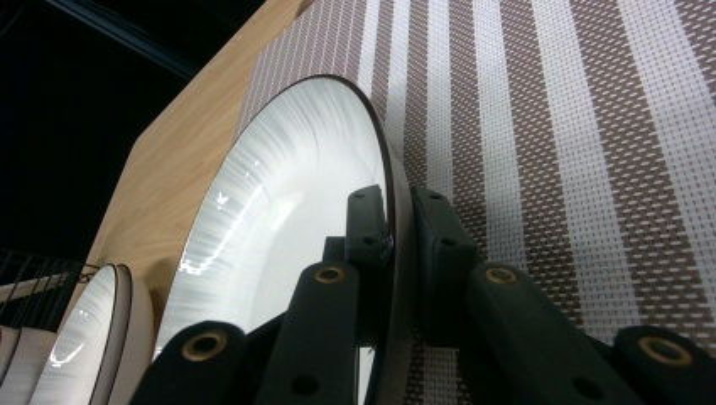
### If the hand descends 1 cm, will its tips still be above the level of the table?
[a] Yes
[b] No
a

